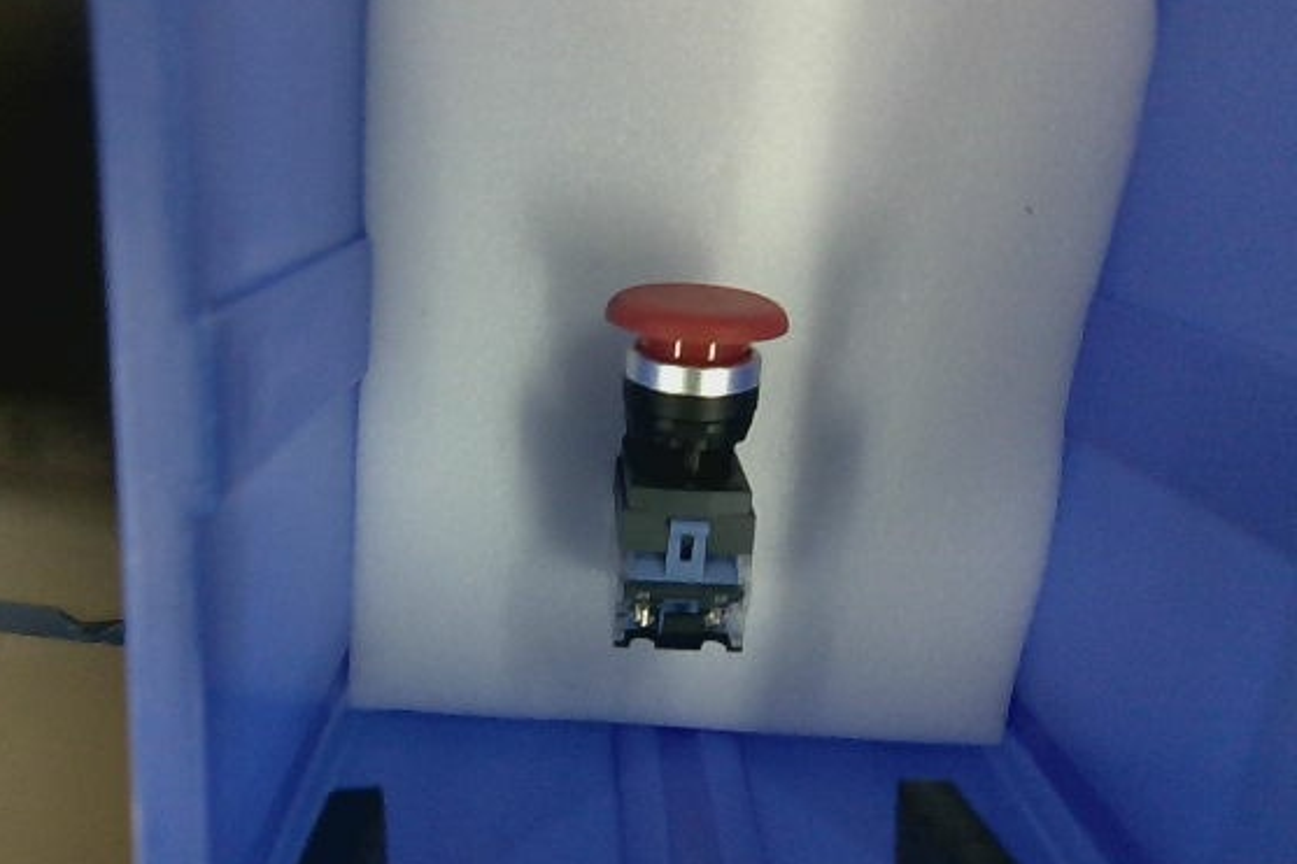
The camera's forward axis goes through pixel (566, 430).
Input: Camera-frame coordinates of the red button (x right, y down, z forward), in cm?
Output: 2.6, -2.3, 22.5
